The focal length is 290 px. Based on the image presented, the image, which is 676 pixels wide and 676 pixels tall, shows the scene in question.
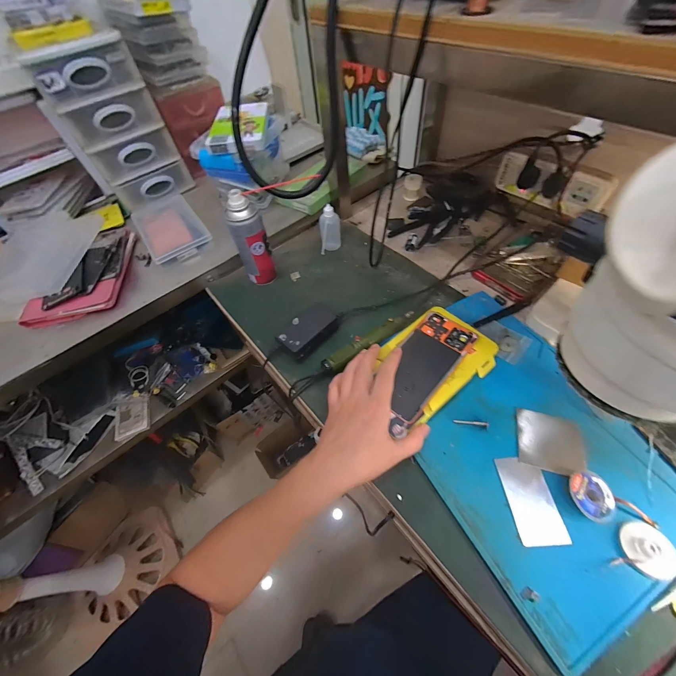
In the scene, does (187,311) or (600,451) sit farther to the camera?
(187,311)

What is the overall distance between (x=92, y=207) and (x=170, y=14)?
0.401 m

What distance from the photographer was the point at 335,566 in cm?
90.3

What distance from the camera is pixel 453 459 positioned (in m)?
0.328

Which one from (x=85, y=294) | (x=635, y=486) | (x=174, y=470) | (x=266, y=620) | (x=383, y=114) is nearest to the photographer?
(x=635, y=486)

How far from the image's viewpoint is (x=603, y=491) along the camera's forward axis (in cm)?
29.1

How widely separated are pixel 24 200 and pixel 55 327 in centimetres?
28.8

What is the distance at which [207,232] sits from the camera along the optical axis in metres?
0.533

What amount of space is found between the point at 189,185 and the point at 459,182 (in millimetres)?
591

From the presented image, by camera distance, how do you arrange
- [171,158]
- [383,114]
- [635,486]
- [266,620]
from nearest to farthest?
[635,486]
[171,158]
[266,620]
[383,114]

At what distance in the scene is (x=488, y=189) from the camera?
0.576 metres

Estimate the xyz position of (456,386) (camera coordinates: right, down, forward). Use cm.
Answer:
(14.7, 6.1, 35.9)

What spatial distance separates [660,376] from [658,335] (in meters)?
0.025

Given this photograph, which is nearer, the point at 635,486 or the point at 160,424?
the point at 635,486

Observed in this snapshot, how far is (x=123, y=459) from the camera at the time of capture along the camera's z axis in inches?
36.97

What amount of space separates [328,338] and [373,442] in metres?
0.186

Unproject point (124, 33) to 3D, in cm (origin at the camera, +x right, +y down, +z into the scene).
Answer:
(-42.4, -60.5, 57.2)

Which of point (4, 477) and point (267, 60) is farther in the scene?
point (267, 60)

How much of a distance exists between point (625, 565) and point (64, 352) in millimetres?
719

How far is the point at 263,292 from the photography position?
506 millimetres

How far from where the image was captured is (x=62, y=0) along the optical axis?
1.383 ft

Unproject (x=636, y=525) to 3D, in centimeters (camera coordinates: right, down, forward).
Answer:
(28.9, 18.1, 27.8)

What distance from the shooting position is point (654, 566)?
261mm
